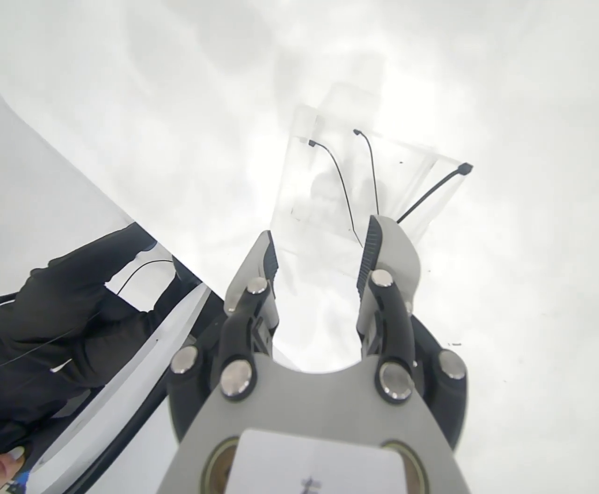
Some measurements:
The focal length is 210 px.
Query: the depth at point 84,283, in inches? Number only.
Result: 26.8
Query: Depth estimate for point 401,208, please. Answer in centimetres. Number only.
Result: 16.2
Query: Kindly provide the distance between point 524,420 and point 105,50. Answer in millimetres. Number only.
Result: 551
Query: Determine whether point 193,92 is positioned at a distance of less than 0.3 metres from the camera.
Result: Yes
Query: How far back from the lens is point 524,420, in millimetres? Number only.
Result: 247
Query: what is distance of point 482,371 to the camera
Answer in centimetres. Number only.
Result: 22.5
